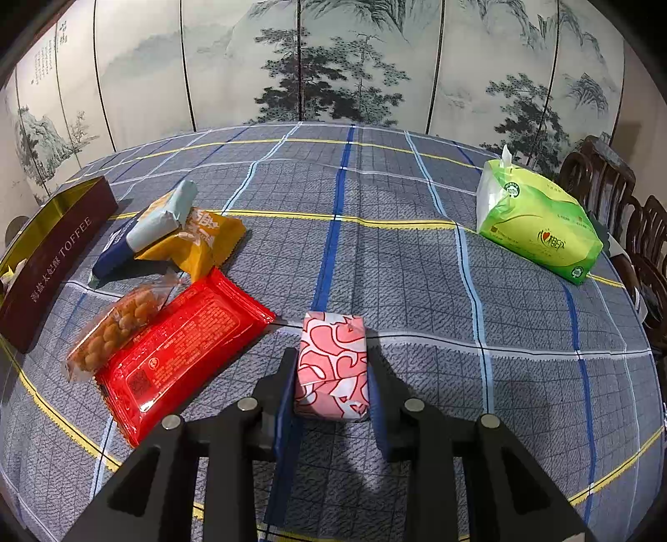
Input: Depth comparison between the pink-and-white patterned packet near (334, 355) and the spot at (534, 249): which is farther?
Output: The spot at (534, 249) is more distant.
Input: Find the real distance, not the image one, between the pink-and-white patterned packet near (334, 355) and the spot at (534, 249). In mm, please.
Output: That's roughly 199 millimeters.
Input: Can you estimate how far the spot at (497, 224) is from the spot at (482, 405)? In mm, please.
Output: Roughly 151 millimeters in a straight line.
Input: For the log: distance between the spot at (511, 124) and the spot at (512, 429)? In mm, please.
Output: Looks like 1130 millimeters.
Input: Is the camera closer to the spot at (497, 224) than to the spot at (482, 405)?
Output: No
